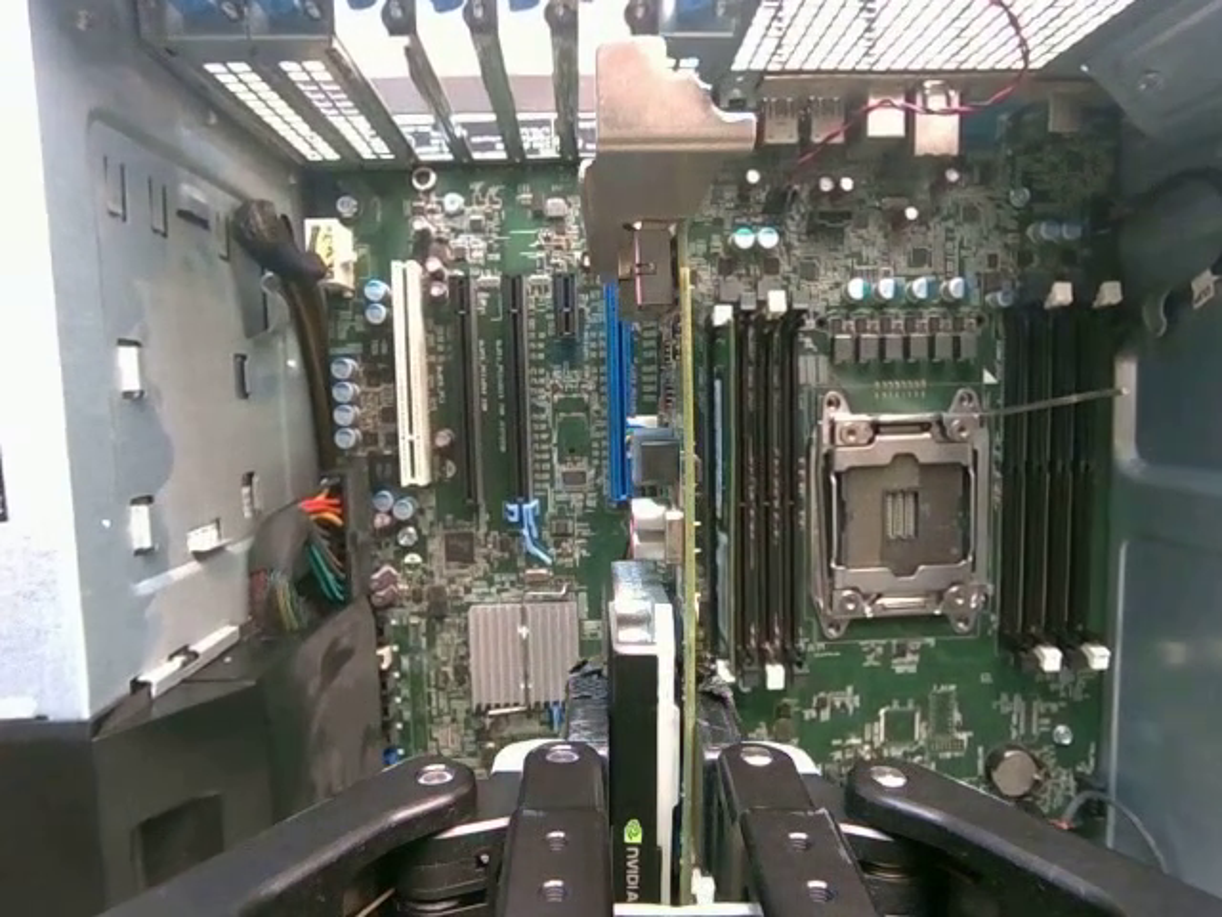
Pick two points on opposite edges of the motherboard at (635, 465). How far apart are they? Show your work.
Physical span ~ 30.3 cm
Opposite edges: (371, 472), (1104, 455)
Span in pixels = sqrt((1104 - 371)**2 + (472 - 455)**2) = 733 px
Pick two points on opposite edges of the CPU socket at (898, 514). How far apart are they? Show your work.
Physical span ~ 8.3 cm
Opposite edges: (897, 416), (900, 617)
Span in pixels = sqrt((900 - 897)**2 + (617 - 416)**2) = 201 px
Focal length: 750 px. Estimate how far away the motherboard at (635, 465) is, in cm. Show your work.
Depth = focal length * physical span / span in pixels = 750 * 30.3 / 733 = 31.0 cm
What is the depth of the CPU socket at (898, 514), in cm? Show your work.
Depth = focal length * physical span / span in pixels = 750 * 8.3 / 201 = 31.0 cm
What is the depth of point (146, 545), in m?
0.18
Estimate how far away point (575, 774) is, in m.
0.10
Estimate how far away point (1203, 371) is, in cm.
27.0
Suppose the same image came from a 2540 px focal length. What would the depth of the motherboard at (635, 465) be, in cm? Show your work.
Depth = focal length * physical span / span in pixels = 2540 * 30.3 / 733 = 105.0 cm
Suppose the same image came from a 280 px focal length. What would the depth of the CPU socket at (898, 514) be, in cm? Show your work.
Depth = focal length * physical span / span in pixels = 280 * 8.3 / 201 = 11.6 cm
